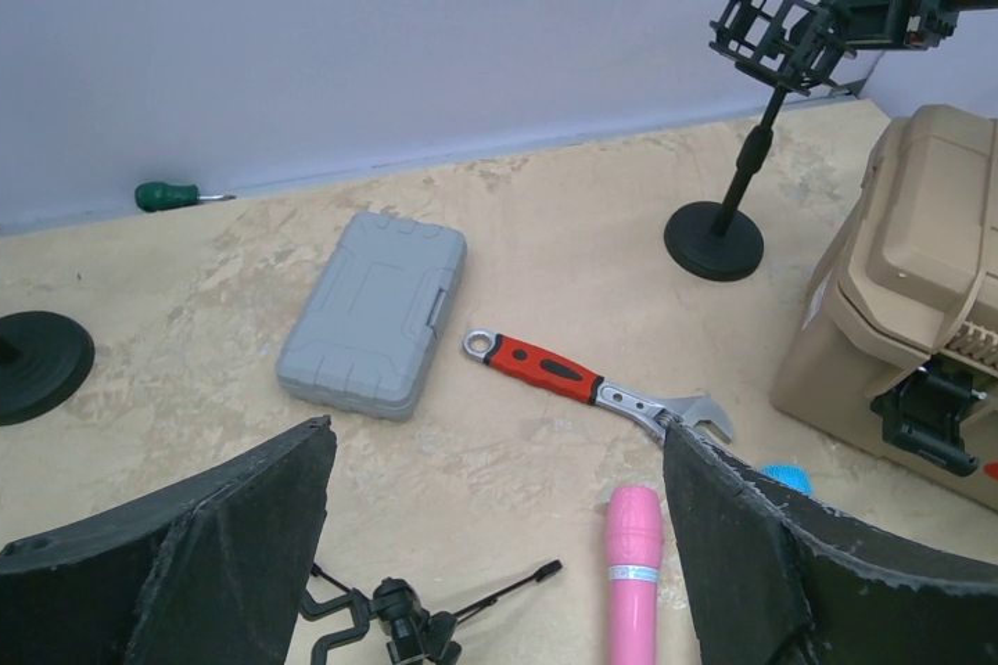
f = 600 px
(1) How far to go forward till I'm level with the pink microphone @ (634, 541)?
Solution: around 9.8 cm
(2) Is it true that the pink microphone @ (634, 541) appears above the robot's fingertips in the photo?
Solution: nope
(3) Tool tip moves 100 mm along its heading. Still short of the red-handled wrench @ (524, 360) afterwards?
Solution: yep
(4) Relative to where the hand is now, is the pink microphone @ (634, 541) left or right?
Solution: right
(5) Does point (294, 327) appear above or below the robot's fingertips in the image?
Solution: above
